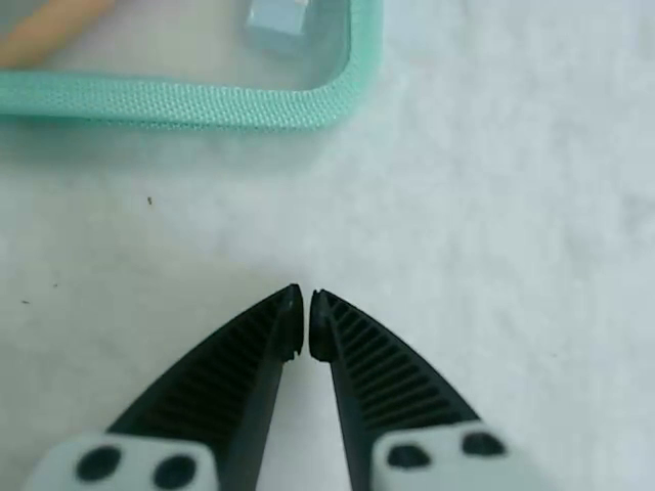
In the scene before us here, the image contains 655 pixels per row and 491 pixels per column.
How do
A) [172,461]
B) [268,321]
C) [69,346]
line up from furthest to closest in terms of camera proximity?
[69,346] > [268,321] > [172,461]

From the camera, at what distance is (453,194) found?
18.7cm

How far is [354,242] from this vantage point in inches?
7.05

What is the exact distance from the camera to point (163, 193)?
169 mm

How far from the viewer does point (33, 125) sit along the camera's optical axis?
166 mm

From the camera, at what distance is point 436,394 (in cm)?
9.5

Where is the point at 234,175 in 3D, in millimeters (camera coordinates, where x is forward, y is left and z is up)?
(173, 32, 24)

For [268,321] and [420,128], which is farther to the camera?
[420,128]

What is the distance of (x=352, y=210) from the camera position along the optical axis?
7.08 inches

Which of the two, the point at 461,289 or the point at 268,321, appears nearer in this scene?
the point at 268,321

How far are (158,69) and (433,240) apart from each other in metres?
0.121

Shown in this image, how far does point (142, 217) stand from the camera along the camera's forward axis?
168 millimetres

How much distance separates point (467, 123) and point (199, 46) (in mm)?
109

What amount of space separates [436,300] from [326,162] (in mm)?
69

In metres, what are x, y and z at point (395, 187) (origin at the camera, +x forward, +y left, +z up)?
(0.184, -0.029, 0.020)

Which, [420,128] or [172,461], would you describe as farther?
[420,128]

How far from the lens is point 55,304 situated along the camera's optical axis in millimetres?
164

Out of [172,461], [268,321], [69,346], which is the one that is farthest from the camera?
[69,346]

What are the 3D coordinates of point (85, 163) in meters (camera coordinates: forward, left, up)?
(0.167, 0.085, 0.027)

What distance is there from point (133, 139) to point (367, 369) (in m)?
0.121

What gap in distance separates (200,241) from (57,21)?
0.282 feet

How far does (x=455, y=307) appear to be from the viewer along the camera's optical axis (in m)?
0.183

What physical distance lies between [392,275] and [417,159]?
0.048 m
